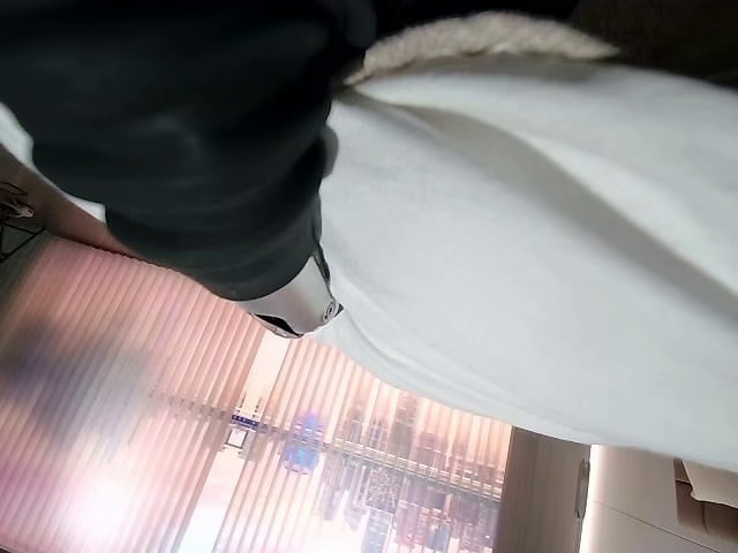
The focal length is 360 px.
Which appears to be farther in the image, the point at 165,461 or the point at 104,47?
the point at 165,461

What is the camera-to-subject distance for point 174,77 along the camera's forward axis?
10.7 cm

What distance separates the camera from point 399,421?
59.82 inches

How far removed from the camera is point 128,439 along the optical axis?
1.508 m

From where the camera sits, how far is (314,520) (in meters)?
1.437

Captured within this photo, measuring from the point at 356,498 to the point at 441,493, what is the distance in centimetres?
33.5

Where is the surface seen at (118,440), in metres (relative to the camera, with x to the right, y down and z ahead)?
(-0.962, 0.606, 1.506)

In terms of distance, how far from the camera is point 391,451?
1494mm

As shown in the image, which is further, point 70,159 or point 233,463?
point 233,463

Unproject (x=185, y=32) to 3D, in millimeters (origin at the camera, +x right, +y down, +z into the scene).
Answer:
(-48, -76, 105)

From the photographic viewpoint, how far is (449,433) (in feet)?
4.939

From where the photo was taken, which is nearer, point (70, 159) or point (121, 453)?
point (70, 159)

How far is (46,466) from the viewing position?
4.847ft

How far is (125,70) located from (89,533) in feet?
6.292

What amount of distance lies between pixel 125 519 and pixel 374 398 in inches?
42.94

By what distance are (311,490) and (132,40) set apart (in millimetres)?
1614

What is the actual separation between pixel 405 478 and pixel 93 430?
51.20 inches

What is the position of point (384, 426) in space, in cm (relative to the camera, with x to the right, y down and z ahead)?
(13.8, 55.4, 151.6)

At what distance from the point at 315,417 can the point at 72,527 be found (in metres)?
1.036

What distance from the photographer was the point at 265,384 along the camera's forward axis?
5.135 ft

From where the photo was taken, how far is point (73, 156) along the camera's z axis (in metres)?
0.121
